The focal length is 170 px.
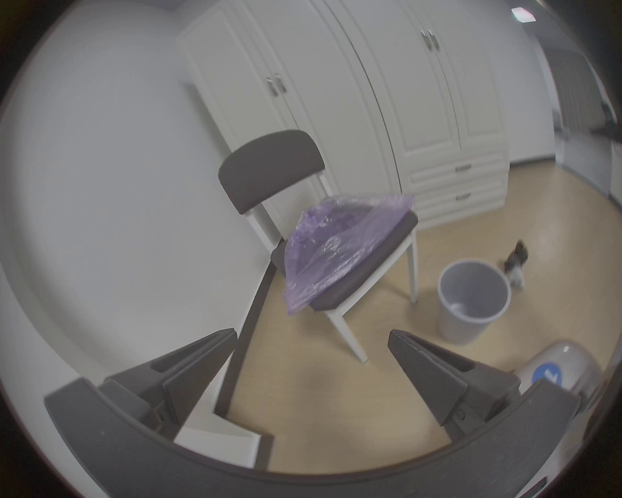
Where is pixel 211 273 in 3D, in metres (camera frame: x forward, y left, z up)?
(0.771, 0.504, -0.118)

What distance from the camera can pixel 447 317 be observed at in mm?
378

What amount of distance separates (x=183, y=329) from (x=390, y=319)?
0.866 m

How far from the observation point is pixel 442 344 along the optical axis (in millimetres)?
461

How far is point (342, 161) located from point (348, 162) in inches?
1.26

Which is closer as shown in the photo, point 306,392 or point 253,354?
point 306,392

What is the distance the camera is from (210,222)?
2.750 ft

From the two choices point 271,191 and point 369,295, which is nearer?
point 271,191

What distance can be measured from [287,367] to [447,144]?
135.5cm

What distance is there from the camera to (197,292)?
67.0cm

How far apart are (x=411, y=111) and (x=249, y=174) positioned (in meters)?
0.801

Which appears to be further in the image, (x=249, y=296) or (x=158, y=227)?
(x=249, y=296)

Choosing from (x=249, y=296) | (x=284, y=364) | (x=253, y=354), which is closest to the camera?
(x=284, y=364)

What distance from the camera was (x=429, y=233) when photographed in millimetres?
911

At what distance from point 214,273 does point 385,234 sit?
0.808 meters

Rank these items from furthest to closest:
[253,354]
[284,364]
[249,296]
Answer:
[249,296], [253,354], [284,364]

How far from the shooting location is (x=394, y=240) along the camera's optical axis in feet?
1.246

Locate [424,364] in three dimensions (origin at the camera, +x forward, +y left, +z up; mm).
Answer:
(54, -48, -48)

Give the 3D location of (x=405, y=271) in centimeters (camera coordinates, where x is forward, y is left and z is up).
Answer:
(79.5, -48.7, -11.2)

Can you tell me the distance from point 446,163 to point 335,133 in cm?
61.4

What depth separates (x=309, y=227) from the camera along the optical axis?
1.708 feet

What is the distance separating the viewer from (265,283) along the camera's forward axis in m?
1.162

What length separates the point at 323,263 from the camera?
1.127 ft
